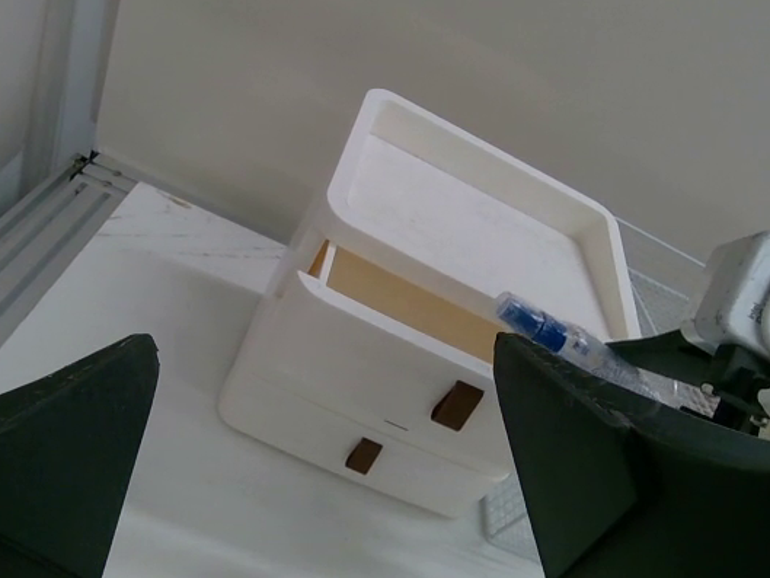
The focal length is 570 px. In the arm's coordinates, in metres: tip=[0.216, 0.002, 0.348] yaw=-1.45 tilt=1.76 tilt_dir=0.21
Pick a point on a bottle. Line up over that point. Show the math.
Bottle: pixel (564, 339)
Going straight down, the gripper lands: below the picture
Gap right in the picture ~ 0.160 m
Gap up in the picture ~ 0.114 m
Picture right, in the arm's axes = (cos(yaw), sin(yaw)) = (cos(-1.45), sin(-1.45)) = (0.121, -0.993)
Picture up, in the arm's axes = (-sin(yaw), cos(yaw)) = (0.993, 0.121)
Move = gap right * picture right + gap up * picture up = 0.160 * (0.121, -0.993) + 0.114 * (0.993, 0.121) = (0.133, -0.145) m
Goal = tip + move = (0.216, 0.002) + (0.133, -0.145) = (0.349, -0.143) m
Length of the move = sqrt(0.133**2 + (-0.145)**2) = 0.197 m
Lined up before the move (within 0.02 m)? 0.197 >= 0.02, so no
